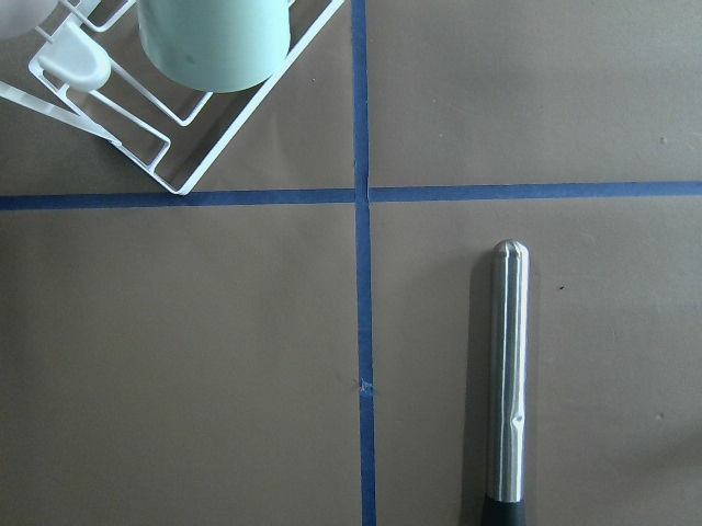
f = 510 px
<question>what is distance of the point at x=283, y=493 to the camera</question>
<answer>Roughly 355 mm from the viewpoint.</answer>
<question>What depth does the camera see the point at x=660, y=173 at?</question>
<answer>The point at x=660, y=173 sits about 346 mm away.</answer>
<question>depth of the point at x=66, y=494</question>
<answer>About 354 mm.</answer>
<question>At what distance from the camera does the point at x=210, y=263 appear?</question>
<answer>The depth is 347 mm.</answer>
